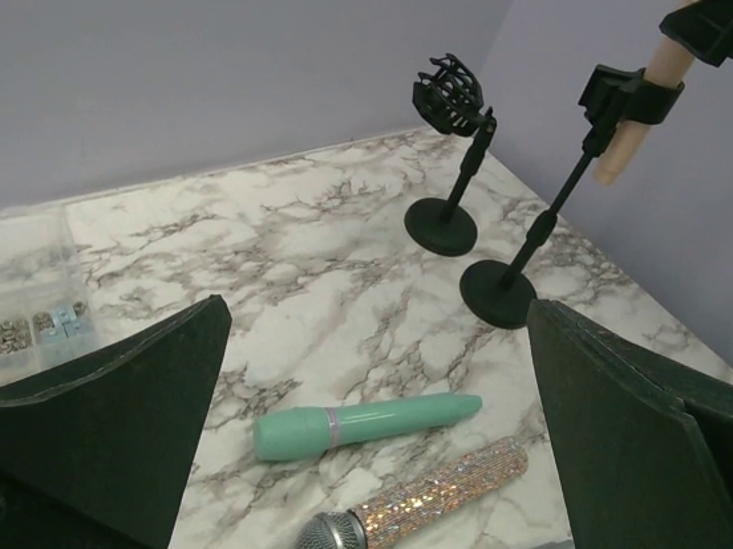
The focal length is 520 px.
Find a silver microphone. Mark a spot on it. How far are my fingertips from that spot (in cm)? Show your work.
Where the fingertips would meet: pixel (380, 314), depth ≈ 14.9 cm
Silver microphone: pixel (351, 535), depth ≈ 40.0 cm
Forward = object depth - fingertip depth = 40.0 - 14.9 = 25.1 cm
Right of the fingertips ≈ -3.4 cm
Down from the fingertips ≈ 20.3 cm
Straight-line distance = √(forward² + right² + down²) = √(25.1² + (-3.4)² + 20.3²) = 32.5 cm
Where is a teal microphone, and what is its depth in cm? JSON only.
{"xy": [295, 434], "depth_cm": 44.8}
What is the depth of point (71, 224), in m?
0.576
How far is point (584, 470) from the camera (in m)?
0.107
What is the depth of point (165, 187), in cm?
65.8
